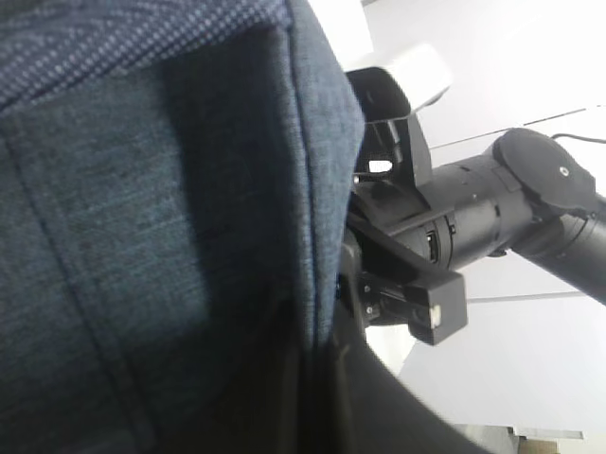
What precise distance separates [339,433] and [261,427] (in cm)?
1.1

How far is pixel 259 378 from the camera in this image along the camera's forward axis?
8.1 cm

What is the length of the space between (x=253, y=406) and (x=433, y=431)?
0.027m

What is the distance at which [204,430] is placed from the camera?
0.066 metres

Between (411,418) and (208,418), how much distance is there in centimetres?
3.0

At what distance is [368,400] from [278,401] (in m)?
0.014

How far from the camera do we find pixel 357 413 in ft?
0.230

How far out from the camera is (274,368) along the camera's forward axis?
0.085 meters

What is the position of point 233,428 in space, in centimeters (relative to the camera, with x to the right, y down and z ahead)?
(-1.0, 3.1, 6.7)

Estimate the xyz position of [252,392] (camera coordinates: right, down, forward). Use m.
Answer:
(-0.008, 0.030, 0.076)

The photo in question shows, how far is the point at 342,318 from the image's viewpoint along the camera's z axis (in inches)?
4.17

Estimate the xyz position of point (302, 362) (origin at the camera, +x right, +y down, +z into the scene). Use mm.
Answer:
(0, 29, 89)

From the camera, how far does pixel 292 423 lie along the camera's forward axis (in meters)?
0.069

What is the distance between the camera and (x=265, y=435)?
2.55 inches

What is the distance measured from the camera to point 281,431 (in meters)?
0.066

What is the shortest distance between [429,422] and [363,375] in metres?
0.016

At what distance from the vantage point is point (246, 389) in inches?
3.05
